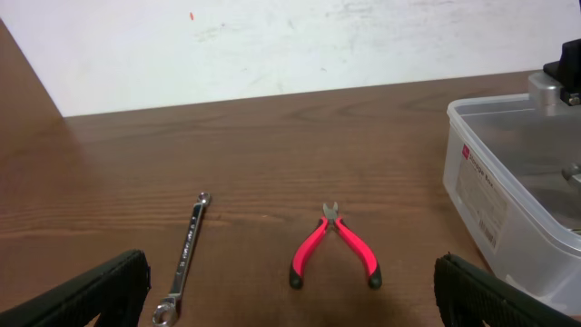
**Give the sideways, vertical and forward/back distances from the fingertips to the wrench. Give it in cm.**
10.8 centimeters to the left / 15.3 centimeters down / 9.7 centimeters forward

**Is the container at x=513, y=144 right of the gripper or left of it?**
right

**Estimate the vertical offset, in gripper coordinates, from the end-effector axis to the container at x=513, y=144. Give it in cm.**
5.3 centimeters down

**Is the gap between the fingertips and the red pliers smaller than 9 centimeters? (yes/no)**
no

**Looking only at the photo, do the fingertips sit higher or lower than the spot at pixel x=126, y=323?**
higher

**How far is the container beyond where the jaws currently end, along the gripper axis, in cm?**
about 23.4 centimeters

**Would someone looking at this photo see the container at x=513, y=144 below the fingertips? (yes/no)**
no

